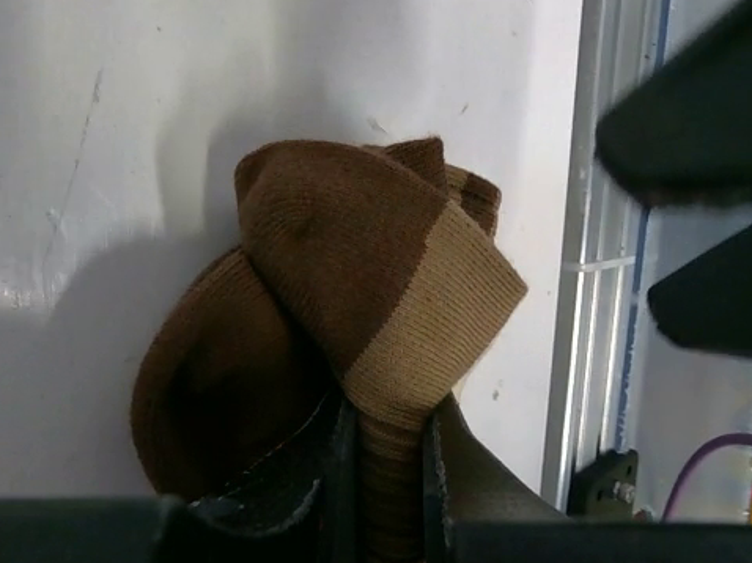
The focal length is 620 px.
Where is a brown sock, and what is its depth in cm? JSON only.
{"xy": [232, 378], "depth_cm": 11.9}
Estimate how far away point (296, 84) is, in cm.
14.1
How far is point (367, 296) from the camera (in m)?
0.115
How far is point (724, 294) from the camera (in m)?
0.117
